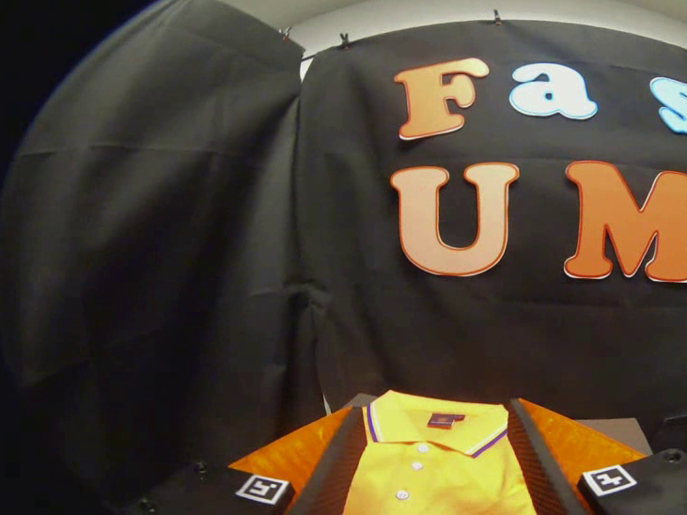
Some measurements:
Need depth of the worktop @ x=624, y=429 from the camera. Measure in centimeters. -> I'd estimate 20.5 centimeters.
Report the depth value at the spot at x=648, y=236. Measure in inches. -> 17.5 inches, roughly.
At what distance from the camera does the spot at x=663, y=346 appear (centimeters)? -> Somewhere near 40.7 centimeters.
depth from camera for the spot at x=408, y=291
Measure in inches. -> That's 32.9 inches.
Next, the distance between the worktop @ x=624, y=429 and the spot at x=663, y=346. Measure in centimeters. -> I'd say 46.0 centimeters.
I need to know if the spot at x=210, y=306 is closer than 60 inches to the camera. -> yes
